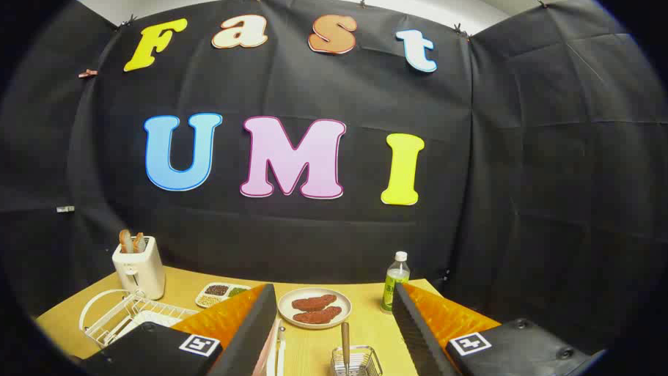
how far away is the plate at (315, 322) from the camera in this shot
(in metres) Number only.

0.481

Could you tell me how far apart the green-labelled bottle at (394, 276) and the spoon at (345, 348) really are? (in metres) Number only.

0.264

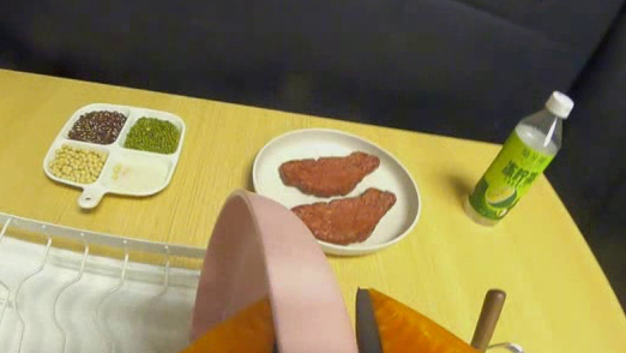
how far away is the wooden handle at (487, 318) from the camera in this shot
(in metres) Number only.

0.210

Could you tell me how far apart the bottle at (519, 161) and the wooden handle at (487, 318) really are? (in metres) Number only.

0.244

